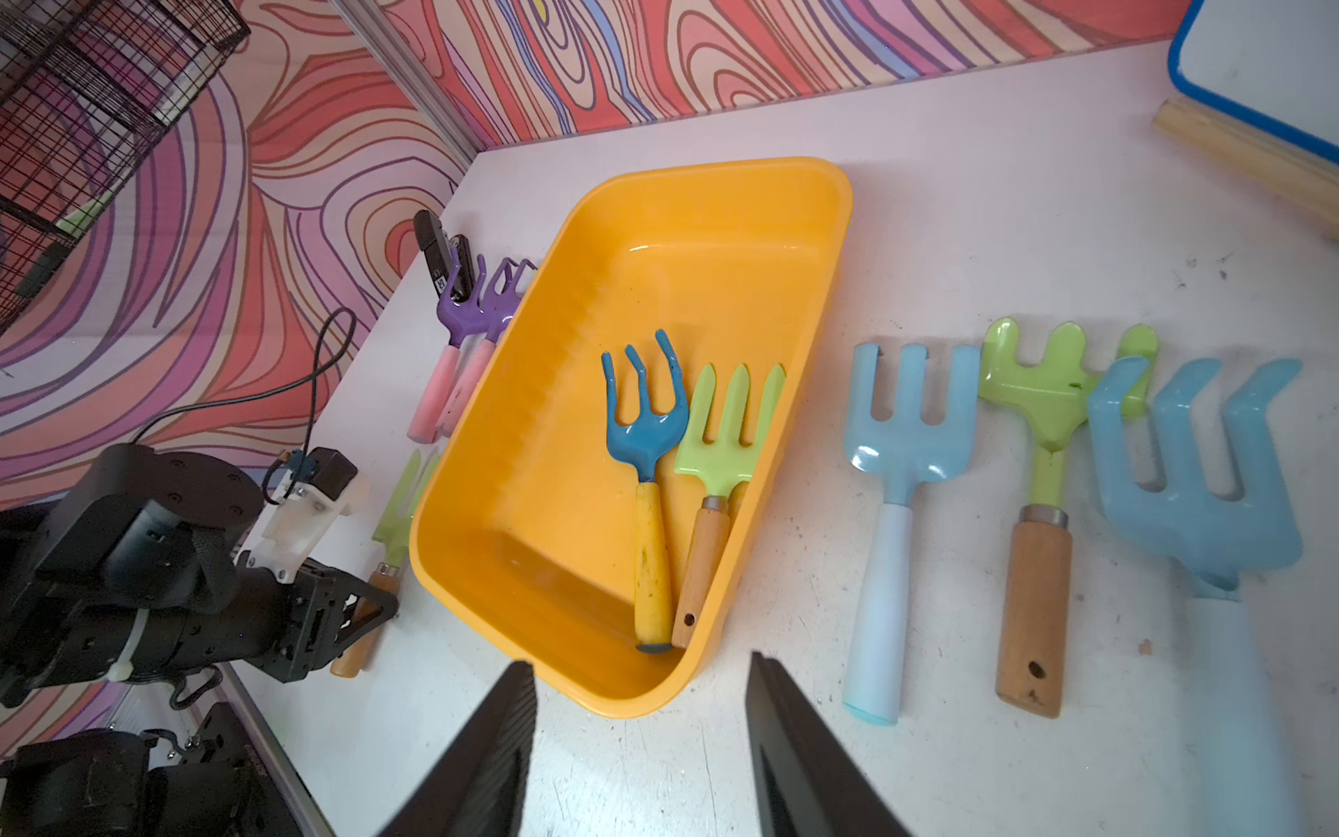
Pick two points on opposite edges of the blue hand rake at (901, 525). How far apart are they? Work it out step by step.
Physical size ~ 19.1 cm
Opposite edges: (884, 725), (917, 345)
Apparent size = sqrt((917 - 884)**2 + (725 - 345)**2) = 381 px
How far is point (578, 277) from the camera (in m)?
0.445
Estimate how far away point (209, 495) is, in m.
0.263
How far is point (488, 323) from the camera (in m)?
0.532
